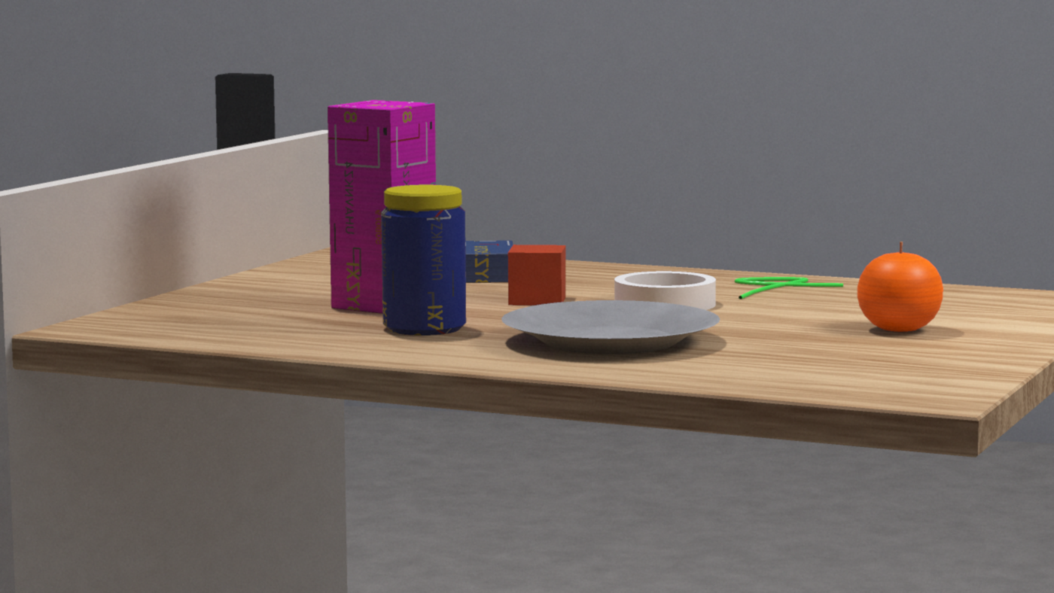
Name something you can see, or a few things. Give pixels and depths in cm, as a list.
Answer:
- box (487, 261): 243.2 cm
- jar (423, 260): 213.8 cm

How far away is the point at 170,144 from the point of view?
5806 mm

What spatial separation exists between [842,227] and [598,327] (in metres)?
3.318

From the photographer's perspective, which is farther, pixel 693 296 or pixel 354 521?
pixel 354 521

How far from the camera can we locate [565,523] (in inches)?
186.07

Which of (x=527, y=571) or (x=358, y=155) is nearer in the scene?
(x=358, y=155)

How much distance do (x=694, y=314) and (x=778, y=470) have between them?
3.028 meters

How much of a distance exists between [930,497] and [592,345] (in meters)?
2.977

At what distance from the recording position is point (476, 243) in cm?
249.8

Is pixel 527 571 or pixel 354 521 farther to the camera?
pixel 354 521

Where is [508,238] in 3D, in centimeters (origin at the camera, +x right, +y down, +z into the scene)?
(-4.2, -13.3, 562.4)

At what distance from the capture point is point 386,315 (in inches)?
85.25

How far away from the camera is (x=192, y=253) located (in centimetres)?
242.5

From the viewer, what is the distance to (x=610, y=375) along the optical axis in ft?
6.491

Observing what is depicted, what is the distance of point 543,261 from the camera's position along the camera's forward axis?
7.534ft

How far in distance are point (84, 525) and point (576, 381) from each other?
0.575 metres

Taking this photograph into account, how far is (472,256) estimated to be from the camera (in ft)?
7.974

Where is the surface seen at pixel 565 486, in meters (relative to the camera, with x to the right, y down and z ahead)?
(0.077, 0.385, 5.014)
